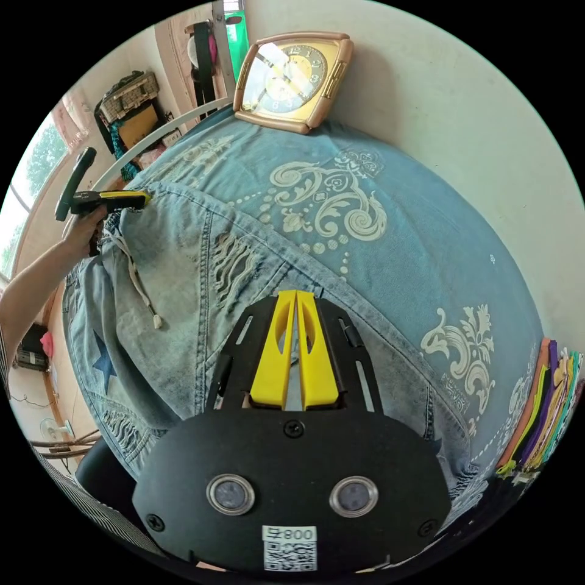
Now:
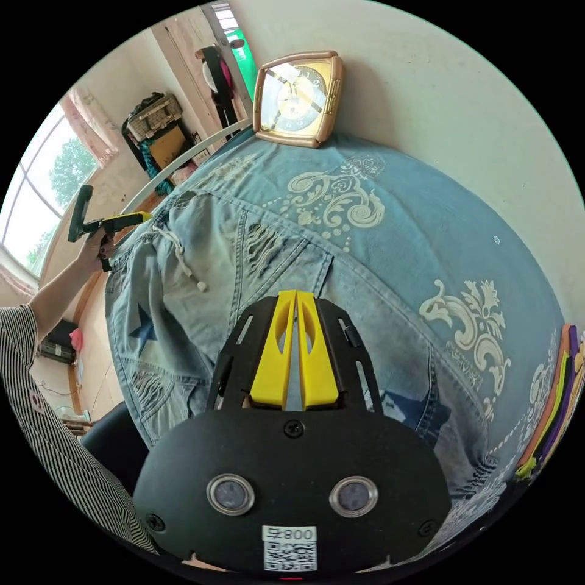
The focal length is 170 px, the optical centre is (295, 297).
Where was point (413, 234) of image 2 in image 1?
[417, 252]
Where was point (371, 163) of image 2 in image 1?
[369, 159]
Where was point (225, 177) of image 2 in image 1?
[194, 161]
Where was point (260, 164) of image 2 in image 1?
[237, 148]
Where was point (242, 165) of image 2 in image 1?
[215, 148]
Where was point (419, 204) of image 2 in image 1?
[422, 215]
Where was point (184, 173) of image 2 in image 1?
[152, 156]
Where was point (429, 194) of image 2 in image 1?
[432, 203]
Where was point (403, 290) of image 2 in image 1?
[406, 322]
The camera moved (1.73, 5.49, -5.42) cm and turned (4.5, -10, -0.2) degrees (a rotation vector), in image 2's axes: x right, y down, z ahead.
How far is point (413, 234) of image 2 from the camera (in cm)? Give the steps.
Same point in image 1: (417, 252)
Lens distortion: too large to triangulate
Depth ~ 23.4 cm
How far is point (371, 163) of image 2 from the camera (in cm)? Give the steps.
Same point in image 1: (369, 159)
Lens distortion: too large to triangulate
Depth ~ 31.3 cm
